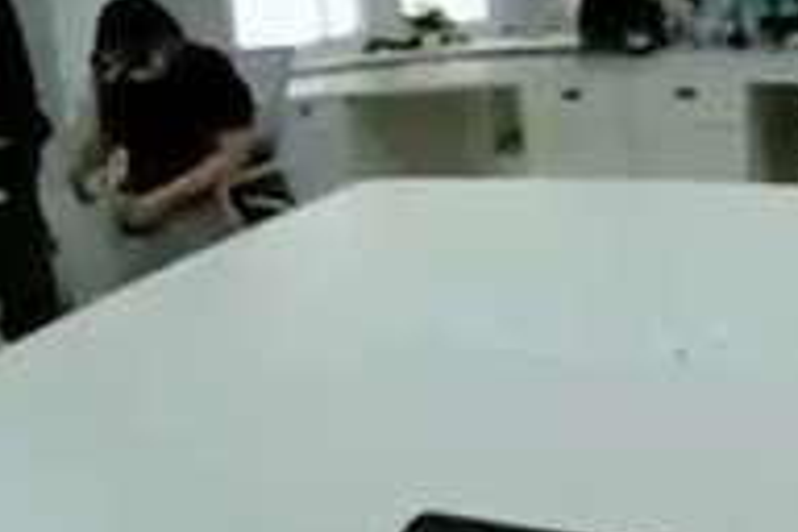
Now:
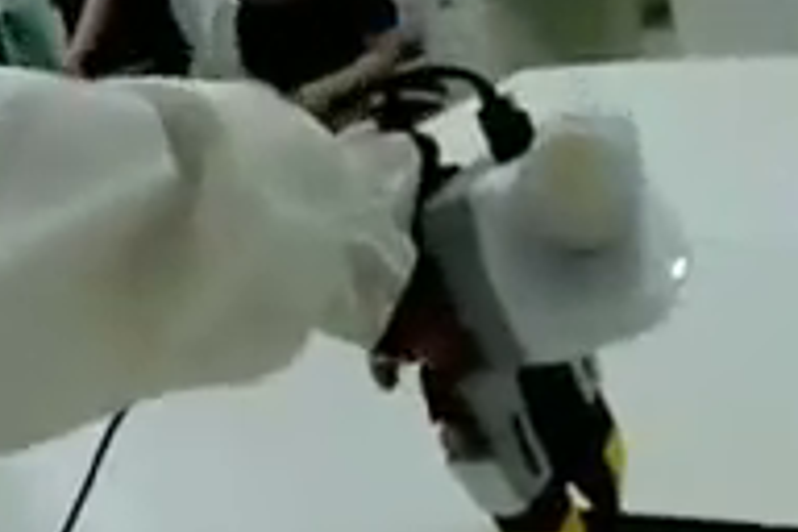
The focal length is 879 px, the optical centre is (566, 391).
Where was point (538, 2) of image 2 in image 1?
[394, 117]
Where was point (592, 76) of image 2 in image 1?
[432, 189]
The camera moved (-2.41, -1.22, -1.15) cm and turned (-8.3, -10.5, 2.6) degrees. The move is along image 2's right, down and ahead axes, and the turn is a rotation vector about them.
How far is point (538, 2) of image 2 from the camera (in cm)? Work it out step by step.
Match in image 1: (394, 117)
Lens distortion: too large to triangulate
Depth by eye ≈ 310.8 cm
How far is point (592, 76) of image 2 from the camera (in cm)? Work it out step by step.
Match in image 1: (432, 189)
Lens distortion: too large to triangulate
Depth by eye ≈ 122.4 cm
